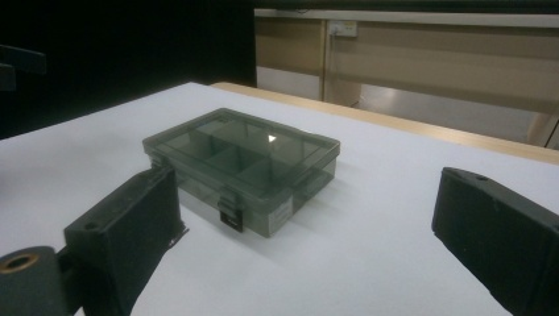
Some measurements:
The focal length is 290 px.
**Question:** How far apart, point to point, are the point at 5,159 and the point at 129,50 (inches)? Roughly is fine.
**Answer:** 29 in.

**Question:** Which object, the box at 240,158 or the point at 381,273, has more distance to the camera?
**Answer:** The box at 240,158.

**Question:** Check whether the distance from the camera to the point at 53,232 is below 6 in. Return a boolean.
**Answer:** False

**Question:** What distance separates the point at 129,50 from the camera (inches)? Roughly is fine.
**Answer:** 40 in.

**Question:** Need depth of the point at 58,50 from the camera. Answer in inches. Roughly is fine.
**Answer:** 33 in.

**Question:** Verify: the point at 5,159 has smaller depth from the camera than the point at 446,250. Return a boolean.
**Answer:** False

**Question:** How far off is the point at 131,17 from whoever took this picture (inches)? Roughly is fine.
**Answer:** 39 in.

